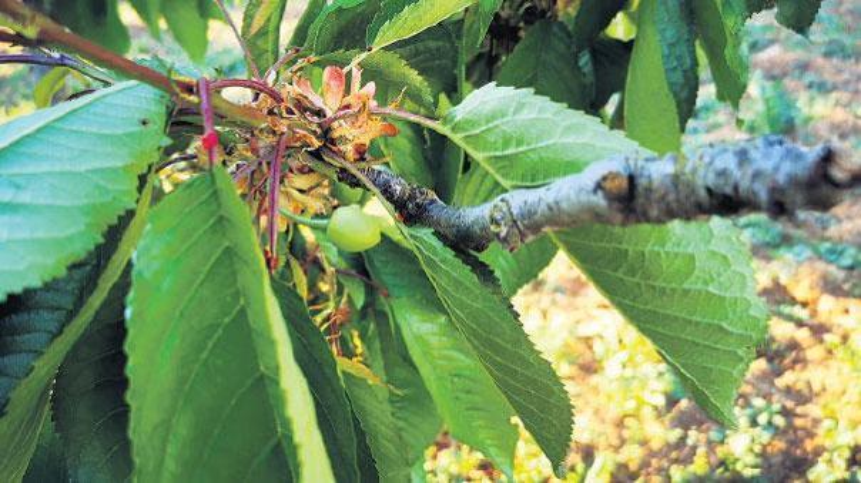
the small round fruit @ (352, 230) width estimate (centimetres): 1.2
object width the reddish stem @ (274, 203) (centimetres): 0.2
the reddish stem @ (274, 203) span (centimetres): 2.8
